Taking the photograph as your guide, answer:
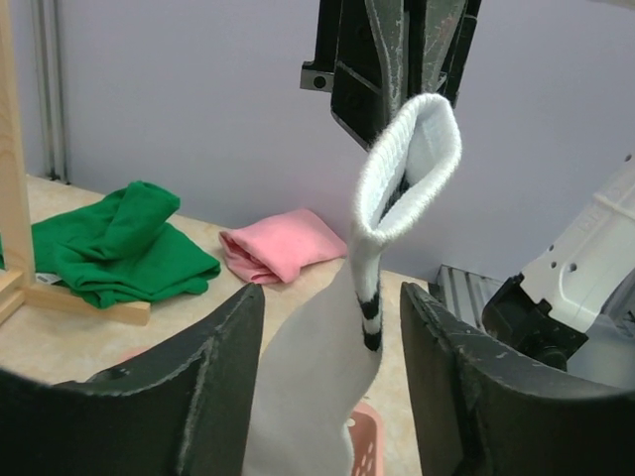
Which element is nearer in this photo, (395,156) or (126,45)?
(395,156)

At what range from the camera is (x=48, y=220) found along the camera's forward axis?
604mm

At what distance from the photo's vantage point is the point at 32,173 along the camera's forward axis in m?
0.774

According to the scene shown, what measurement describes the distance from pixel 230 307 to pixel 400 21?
0.119 metres

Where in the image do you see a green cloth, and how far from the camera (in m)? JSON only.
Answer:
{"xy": [115, 248], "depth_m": 0.504}

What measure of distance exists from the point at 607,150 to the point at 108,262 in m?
0.723

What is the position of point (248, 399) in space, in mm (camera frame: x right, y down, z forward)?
(-19, 44, 116)

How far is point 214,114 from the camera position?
0.725m

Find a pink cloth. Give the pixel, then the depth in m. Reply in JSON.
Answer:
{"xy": [285, 244], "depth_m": 0.623}

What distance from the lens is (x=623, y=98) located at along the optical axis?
1.989 feet

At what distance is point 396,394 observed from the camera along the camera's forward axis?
18.56 inches

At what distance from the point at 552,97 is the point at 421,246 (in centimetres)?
30.8

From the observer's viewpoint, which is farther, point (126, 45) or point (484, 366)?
point (126, 45)

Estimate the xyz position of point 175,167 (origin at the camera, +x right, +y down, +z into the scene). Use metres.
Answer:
(-0.255, -0.127, 0.776)

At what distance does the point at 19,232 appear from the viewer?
43.8cm

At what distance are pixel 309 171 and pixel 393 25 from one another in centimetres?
58.3

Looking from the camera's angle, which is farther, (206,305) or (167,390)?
(206,305)

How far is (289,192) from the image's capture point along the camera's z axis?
0.758 m

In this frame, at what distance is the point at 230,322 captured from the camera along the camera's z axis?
0.105 meters
